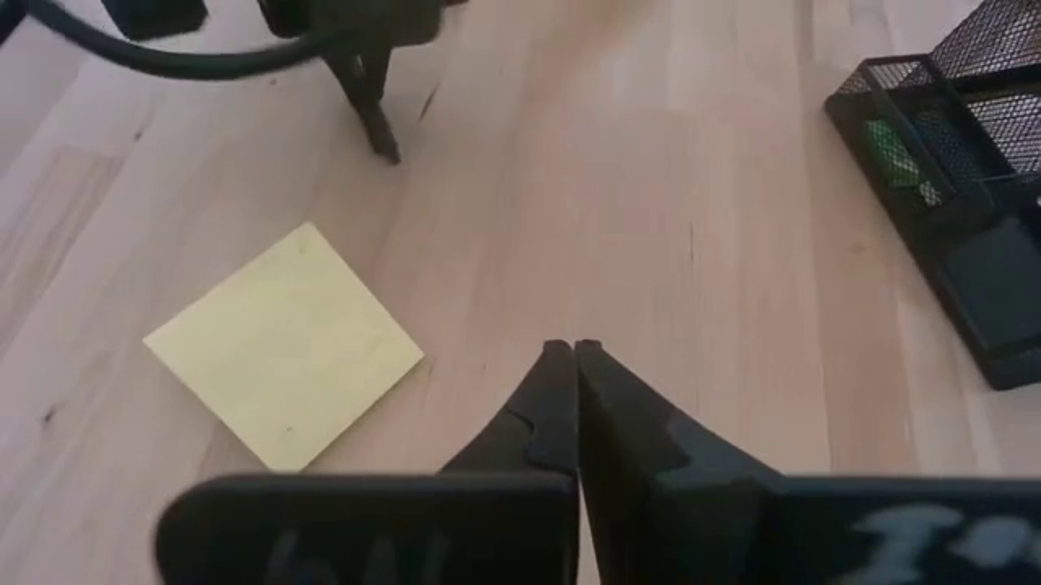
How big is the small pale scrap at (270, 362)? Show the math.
Real size ≈ 7.4 cm
Endpoints: (213, 412), (361, 285)
Size in pixels = √((361 - 213)² + (412 - 285)²) = 195 px
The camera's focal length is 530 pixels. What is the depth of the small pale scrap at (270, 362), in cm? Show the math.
Distance from the camera = focal length × real size / size in pixels = 530 × 7.4 / 195 = 20.1 cm
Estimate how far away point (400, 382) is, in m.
0.242
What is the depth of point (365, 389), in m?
0.226
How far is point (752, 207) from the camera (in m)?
0.316
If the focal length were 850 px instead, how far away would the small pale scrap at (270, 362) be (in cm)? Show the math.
Distance from the camera = focal length × real size / size in pixels = 850 × 7.4 / 195 = 32.3 cm
